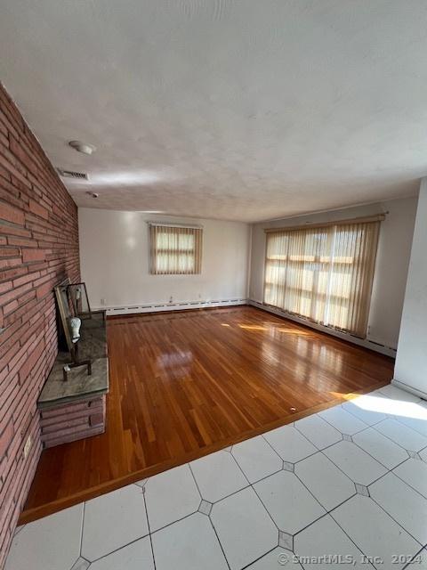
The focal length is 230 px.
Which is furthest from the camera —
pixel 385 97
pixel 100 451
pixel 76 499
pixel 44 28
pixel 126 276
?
pixel 126 276

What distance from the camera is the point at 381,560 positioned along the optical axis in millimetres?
1192

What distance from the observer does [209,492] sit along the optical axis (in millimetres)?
1493

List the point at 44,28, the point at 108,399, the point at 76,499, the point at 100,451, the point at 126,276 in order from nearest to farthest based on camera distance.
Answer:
the point at 44,28, the point at 76,499, the point at 100,451, the point at 108,399, the point at 126,276

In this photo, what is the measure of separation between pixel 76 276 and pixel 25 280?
9.30 feet

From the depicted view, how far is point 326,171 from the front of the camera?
93.1 inches

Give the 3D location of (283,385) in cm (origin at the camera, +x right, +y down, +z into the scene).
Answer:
(83, 120, 277)

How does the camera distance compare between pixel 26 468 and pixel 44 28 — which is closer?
pixel 44 28

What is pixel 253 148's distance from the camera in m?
1.88

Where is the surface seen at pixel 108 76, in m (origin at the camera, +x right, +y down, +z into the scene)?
(-0.51, -1.02, 1.13)

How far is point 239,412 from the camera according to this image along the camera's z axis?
226 centimetres

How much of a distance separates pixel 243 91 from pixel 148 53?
49 centimetres

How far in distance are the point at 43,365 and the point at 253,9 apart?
2.45m

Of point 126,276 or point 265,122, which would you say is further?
point 126,276

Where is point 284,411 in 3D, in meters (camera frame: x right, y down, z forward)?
(0.70, 1.26, 2.29)

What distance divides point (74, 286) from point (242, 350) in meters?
2.67

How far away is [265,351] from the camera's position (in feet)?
12.2

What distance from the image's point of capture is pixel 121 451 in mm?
1783

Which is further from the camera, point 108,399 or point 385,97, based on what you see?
point 108,399

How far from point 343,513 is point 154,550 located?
1.11 metres

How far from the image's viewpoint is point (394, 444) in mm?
1924

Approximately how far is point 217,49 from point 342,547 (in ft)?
8.16

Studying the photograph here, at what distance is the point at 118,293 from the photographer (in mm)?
5324
